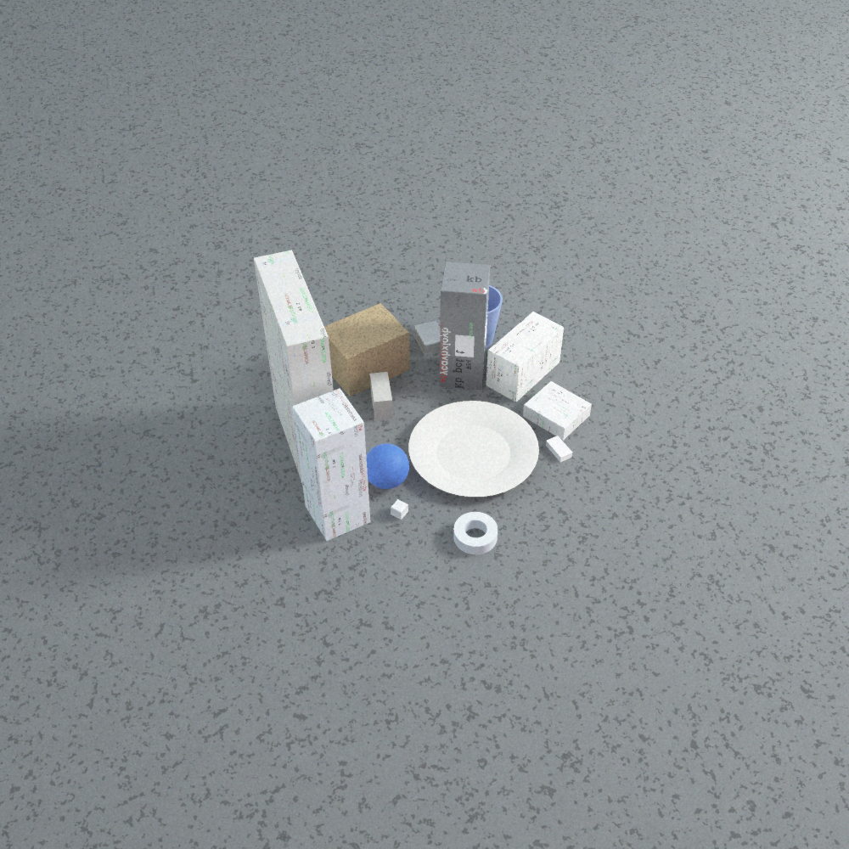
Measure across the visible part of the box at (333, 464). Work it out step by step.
True size ≈ 9.4 cm
Edges: (301, 469), (366, 460)
Size in the image = sqrt((366 - 301)^2 + (469 - 460)^2) = 66 px
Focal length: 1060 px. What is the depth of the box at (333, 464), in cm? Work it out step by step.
Distance from the camera = focal length * true size / size in the image = 1060 * 9.4 / 66 = 151.0 cm
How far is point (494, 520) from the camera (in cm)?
149.6
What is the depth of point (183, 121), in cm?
227.7
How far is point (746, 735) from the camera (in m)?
1.29
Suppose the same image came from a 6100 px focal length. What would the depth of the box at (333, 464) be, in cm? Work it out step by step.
Distance from the camera = focal length * true size / size in the image = 6100 * 9.4 / 66 = 868.8 cm
